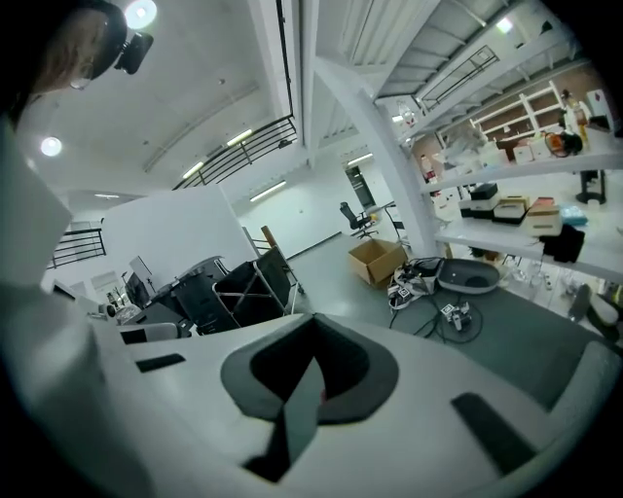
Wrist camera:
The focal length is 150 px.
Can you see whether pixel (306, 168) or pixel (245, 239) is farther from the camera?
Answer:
Pixel (306, 168) lies farther out.
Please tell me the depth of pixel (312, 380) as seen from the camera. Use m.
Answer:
Roughly 0.76 metres from the viewpoint.
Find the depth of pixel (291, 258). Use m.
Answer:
4.95 metres, roughly.
